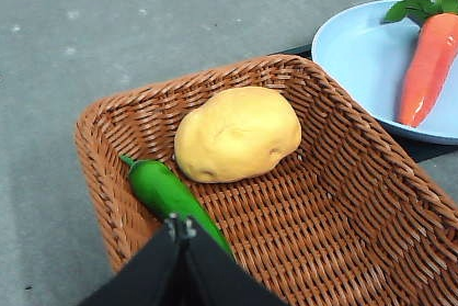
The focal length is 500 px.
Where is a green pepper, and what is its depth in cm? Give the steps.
Position in the image: (164, 194)
Opposite edges: (162, 220), (190, 192)
Span in pixels = sqrt((190 - 162)^2 + (220 - 192)^2) = 40 px
Real span ≈ 2.6 cm
Distance = focal length * real span / span in pixels = 500 * 2.6 / 40 = 32.5 cm
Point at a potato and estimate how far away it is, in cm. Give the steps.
Position in the image: (232, 139)
Opposite edges: (174, 148), (297, 119)
Span in pixels = sqrt((297 - 174)^2 + (148 - 119)^2) = 126 px
Real span ≈ 8.8 cm
Distance = focal length * real span / span in pixels = 500 * 8.8 / 126 = 34.9 cm
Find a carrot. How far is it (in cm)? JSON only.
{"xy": [447, 19], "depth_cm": 45.7}
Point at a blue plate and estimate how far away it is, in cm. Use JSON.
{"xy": [364, 52], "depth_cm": 49.5}
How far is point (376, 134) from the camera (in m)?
0.333
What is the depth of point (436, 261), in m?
0.288
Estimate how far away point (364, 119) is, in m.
0.344
